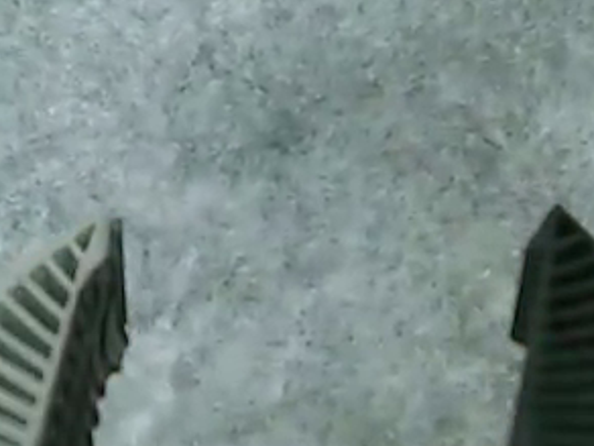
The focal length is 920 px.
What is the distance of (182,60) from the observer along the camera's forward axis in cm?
17.1

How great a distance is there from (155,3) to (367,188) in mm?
59

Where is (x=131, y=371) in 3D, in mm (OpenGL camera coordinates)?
(-35, -31, -195)

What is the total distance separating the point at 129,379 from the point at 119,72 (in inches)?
2.61

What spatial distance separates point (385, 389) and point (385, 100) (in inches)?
2.65

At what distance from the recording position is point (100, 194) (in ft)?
0.582

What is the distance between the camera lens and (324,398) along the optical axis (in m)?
0.210

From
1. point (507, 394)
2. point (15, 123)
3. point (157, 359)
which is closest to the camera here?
point (15, 123)

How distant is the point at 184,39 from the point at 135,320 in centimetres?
5.9

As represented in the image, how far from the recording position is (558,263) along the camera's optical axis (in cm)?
11.1

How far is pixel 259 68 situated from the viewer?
175mm

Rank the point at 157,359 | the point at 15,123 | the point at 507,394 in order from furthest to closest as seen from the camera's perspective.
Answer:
the point at 507,394 > the point at 157,359 > the point at 15,123

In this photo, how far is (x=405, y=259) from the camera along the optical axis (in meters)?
0.201

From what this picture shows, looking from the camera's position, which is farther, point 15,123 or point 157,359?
point 157,359

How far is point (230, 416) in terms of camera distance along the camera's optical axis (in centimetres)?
20.5

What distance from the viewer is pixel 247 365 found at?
0.660 ft

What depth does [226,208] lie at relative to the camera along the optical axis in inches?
7.31

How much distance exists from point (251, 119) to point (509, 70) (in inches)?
2.15

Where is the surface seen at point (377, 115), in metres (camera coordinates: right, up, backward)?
(0.016, 0.022, -0.186)

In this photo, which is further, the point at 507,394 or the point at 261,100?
the point at 507,394

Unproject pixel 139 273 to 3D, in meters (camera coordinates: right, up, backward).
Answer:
(-0.032, -0.010, -0.186)

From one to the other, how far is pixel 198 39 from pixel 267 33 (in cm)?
1.3
